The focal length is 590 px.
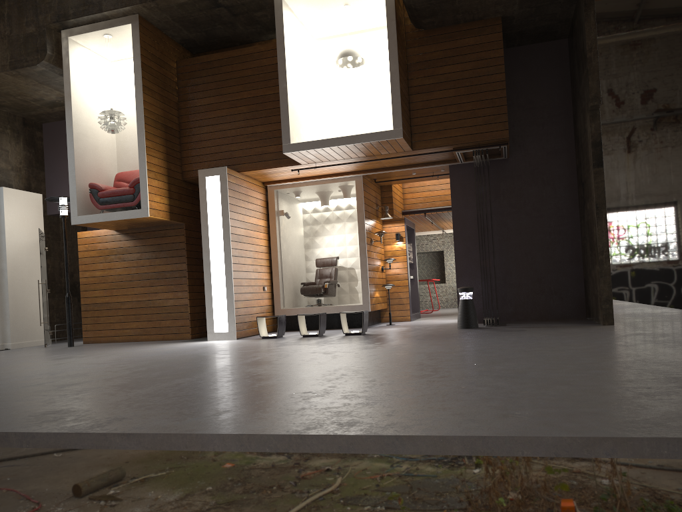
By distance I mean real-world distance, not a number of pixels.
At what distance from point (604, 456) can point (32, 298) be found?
12234 millimetres

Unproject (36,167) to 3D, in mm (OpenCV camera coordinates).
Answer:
(-6964, -2697, 13512)

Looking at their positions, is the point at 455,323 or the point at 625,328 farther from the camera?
the point at 455,323

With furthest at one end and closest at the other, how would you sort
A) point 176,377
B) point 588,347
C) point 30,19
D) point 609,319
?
point 30,19, point 609,319, point 588,347, point 176,377

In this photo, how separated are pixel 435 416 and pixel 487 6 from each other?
8162 mm

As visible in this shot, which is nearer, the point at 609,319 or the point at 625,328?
the point at 625,328

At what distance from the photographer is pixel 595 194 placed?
8.72 meters

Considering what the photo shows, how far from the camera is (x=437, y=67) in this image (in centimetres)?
995

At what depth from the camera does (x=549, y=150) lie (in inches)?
425

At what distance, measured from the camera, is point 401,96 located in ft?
30.6

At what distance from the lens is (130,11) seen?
10.1m

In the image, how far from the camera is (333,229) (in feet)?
44.4

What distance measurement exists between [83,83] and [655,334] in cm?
1031

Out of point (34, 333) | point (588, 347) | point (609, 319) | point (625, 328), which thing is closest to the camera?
point (588, 347)

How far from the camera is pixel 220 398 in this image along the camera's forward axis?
165 inches

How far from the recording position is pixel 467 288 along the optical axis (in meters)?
9.76

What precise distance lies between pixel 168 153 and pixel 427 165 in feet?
15.8

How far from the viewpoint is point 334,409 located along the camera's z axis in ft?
11.6

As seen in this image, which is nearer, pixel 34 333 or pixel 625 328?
pixel 625 328

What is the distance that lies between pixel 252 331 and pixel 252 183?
114 inches

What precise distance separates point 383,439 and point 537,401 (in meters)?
1.10

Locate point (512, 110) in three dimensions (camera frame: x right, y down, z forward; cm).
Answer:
(319, -325, 1096)

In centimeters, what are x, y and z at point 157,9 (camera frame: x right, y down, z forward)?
(-314, -473, 1009)
